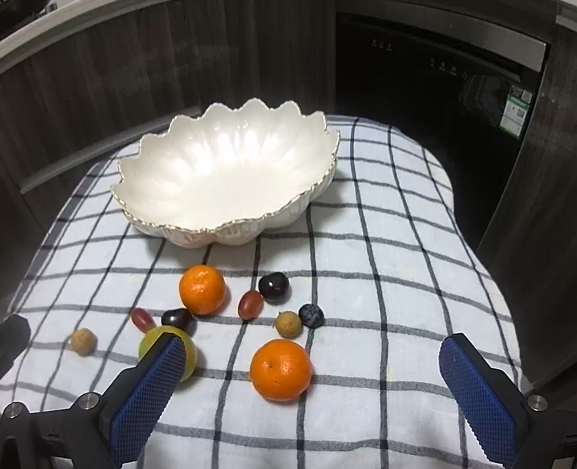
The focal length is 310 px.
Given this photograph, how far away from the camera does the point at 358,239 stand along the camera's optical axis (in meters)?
0.327

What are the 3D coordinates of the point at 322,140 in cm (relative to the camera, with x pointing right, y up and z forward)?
(4.2, 12.0, 38.5)

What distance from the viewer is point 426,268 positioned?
28.6 cm

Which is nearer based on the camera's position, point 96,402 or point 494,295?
point 96,402

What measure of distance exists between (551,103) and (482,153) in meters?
0.184

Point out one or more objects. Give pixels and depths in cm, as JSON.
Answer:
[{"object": "red grape", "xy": [251, 304], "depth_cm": 26.7}, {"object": "white scalloped bowl", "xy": [227, 177], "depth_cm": 42.0}, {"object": "checked cloth", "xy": [359, 441], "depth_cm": 18.2}, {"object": "tan longan", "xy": [288, 325], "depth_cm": 24.5}]

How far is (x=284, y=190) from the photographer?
1.278ft

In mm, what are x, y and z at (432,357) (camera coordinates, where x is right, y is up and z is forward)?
(115, -99, 220)

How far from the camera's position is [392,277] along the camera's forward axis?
0.937ft

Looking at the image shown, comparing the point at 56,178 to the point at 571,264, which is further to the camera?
the point at 56,178

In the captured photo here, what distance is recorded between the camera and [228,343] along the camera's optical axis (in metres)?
0.254

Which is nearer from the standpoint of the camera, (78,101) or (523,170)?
(523,170)

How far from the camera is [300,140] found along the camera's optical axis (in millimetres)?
422

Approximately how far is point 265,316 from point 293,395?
0.086 metres

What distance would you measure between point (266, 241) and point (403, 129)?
0.518m

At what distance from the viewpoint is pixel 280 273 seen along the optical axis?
0.281 metres

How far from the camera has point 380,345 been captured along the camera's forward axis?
0.238 metres

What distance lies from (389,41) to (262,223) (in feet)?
1.871
